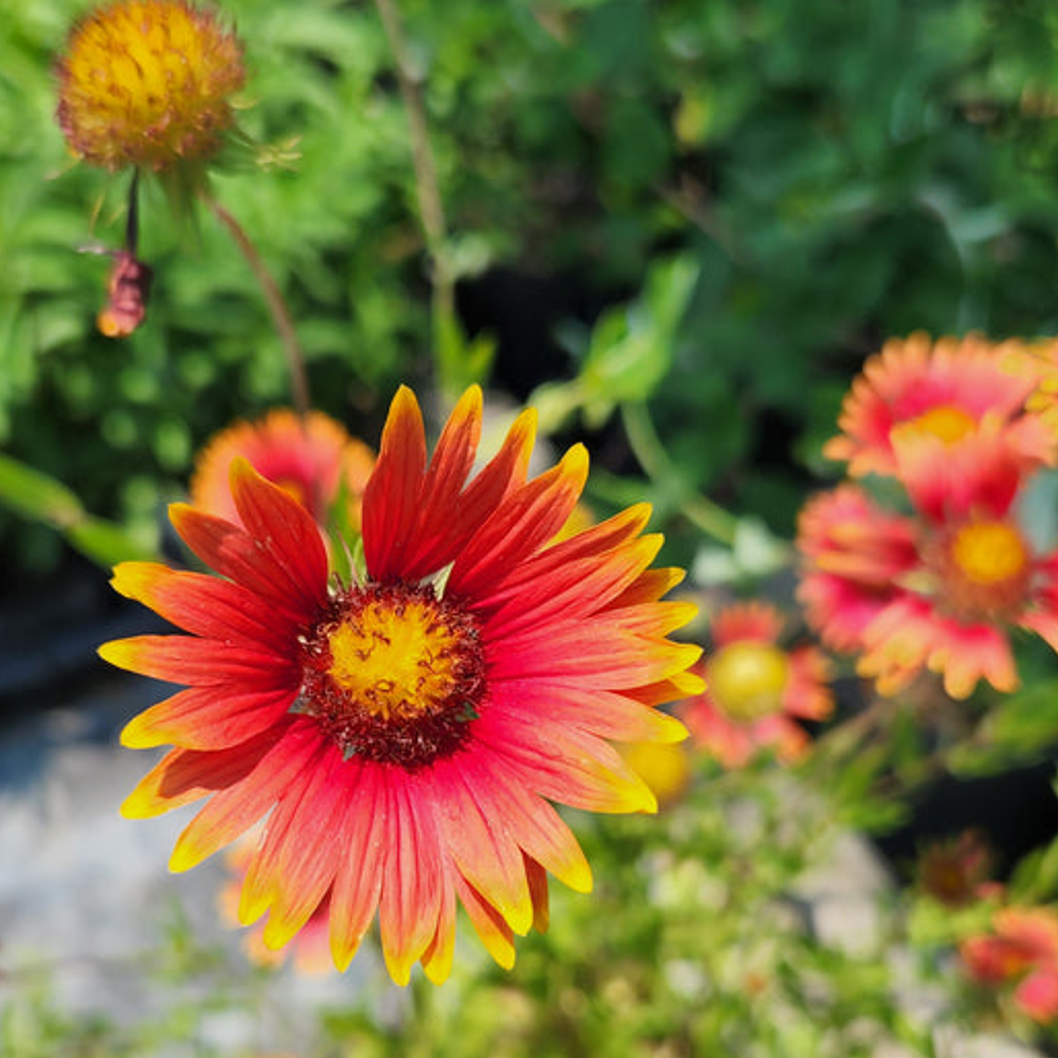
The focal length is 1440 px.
| the daisy-like flower at (x=406, y=692) grasp width | 62 mm |
| the yellow pollen ring at (x=396, y=659) grip opening | 15 mm |
| the yellow pollen ring at (x=396, y=659) depth estimate | 160 mm |
| the dark red flower center at (x=394, y=674) depth estimate | 160 mm |
| gripper opening for the dark red flower center at (x=394, y=674) | 21 mm |
| the flower cluster depth (from camera) | 217 mm |
| the dark red flower center at (x=394, y=674)–the pink flower at (x=964, y=577) distance | 98 mm |
